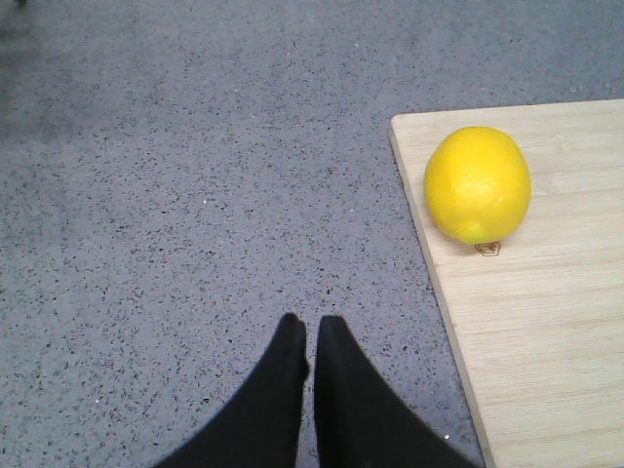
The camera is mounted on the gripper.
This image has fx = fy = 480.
Prompt: Which of the surface at (136, 302) and the surface at (253, 128) is at the front, depth-wise?
Response: The surface at (136, 302) sits closer.

Prompt: How far is the surface at (197, 452) from where the picture was taken? Round it.
Response: The camera is 6 centimetres from the surface at (197, 452).

Prompt: Estimate how far from the lens the surface at (119, 200) is. Round it.
Response: Depth: 38 centimetres.

Prompt: Tell me if the surface at (283, 51) is nearer to the camera than 21 centimetres. Answer yes or no.
Response: no

Prompt: Straight-line distance, the surface at (136, 302) to the surface at (545, 151)? Round it.
Response: It comes to 33 centimetres.

Prompt: How far into the scene is the surface at (545, 151), counting from the camera? Round it.
Response: 39 centimetres or so.

Prompt: how about the surface at (45, 198), is it farther than 60 centimetres from the camera
Answer yes or no.
Response: no

Prompt: need distance the surface at (253, 128) to the surface at (119, 200)
Round it.
Response: That's roughly 13 centimetres.

